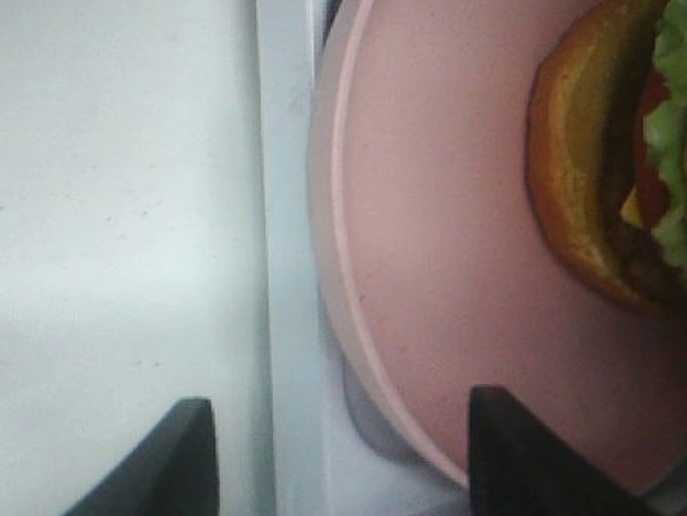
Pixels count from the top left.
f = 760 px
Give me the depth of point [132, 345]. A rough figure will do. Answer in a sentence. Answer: The distance from the camera to point [132, 345] is 0.22 m.
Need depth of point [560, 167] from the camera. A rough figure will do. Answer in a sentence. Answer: Seen from the camera, point [560, 167] lies at a depth of 0.22 m.
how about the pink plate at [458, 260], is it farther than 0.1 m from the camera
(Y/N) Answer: Y
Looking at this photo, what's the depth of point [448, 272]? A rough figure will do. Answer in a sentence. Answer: The distance from the camera to point [448, 272] is 0.22 m.
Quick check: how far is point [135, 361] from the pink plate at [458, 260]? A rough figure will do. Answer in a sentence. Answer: Measured point to point, point [135, 361] and the pink plate at [458, 260] are 0.10 m apart.
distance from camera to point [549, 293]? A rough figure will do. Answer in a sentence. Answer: Point [549, 293] appears at a camera distance of 0.25 m.
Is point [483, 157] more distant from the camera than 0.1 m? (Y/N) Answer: Y
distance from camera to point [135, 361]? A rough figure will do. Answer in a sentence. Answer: Looking through the camera, point [135, 361] is about 0.23 m away.
